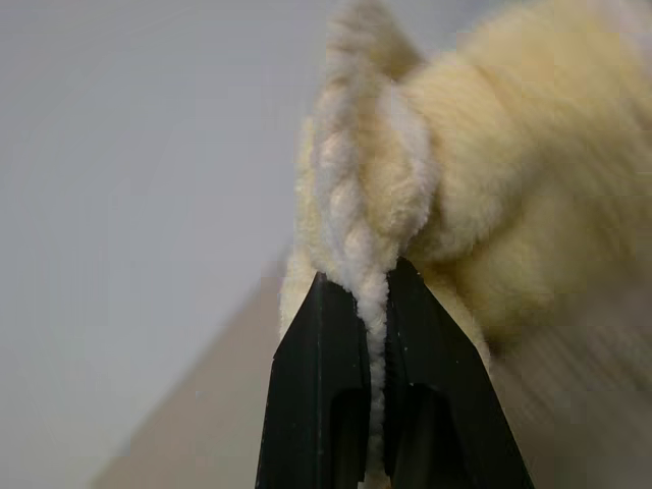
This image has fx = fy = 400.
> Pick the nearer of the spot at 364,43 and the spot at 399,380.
The spot at 399,380.
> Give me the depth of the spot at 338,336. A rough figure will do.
About 0.06 m.
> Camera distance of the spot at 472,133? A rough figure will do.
About 0.08 m.
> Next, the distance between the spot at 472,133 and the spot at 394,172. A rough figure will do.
About 0.02 m.
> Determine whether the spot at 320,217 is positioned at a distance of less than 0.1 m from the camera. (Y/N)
Y.
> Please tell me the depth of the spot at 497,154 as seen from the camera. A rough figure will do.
About 0.08 m.
